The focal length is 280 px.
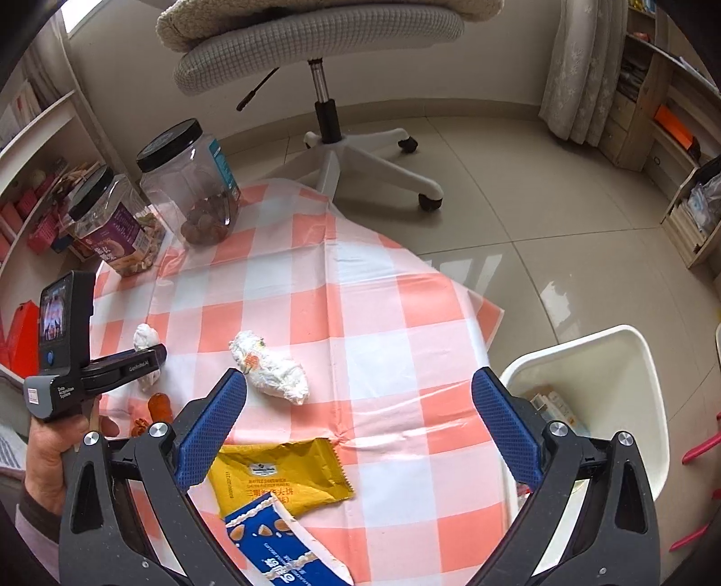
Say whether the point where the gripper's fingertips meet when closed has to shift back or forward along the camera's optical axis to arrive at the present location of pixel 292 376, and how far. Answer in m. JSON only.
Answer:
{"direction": "forward", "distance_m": 0.082}

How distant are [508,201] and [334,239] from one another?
24.68 inches

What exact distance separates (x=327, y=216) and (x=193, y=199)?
0.573ft

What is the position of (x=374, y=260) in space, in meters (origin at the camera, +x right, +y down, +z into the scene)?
(0.014, -0.036, 0.288)

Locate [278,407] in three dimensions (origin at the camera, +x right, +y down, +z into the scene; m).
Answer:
(-0.071, 0.098, 0.222)

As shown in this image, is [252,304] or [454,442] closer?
[454,442]

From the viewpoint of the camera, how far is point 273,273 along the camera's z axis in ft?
0.971

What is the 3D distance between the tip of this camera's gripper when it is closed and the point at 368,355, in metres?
0.109

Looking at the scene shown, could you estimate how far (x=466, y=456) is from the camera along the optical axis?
7.16 inches

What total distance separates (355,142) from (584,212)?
74.1 centimetres

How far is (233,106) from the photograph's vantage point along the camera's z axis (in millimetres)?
852

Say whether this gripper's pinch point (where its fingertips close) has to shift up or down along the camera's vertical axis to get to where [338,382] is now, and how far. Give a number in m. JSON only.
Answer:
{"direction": "down", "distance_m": 0.037}

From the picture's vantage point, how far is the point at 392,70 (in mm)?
831

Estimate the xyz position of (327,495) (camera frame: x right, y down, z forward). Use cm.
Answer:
(-2.6, 15.4, 17.3)

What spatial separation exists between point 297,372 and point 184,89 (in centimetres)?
39.9

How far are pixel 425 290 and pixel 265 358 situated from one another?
161 millimetres

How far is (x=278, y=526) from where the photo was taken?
0.470 ft

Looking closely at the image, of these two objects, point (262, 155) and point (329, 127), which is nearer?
point (329, 127)

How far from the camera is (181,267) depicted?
32.2cm

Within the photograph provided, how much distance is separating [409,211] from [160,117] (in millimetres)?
1116

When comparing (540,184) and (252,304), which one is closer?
(252,304)

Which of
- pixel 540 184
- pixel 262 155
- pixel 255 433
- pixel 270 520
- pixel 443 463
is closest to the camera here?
pixel 270 520

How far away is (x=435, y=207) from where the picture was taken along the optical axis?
0.667 m

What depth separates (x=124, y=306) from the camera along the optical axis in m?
0.308

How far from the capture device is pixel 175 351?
26.2 centimetres

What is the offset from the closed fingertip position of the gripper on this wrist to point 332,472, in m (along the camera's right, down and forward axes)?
(-0.022, 0.095, 0.046)

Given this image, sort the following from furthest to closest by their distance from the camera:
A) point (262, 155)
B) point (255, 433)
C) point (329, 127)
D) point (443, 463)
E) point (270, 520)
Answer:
1. point (262, 155)
2. point (329, 127)
3. point (255, 433)
4. point (443, 463)
5. point (270, 520)
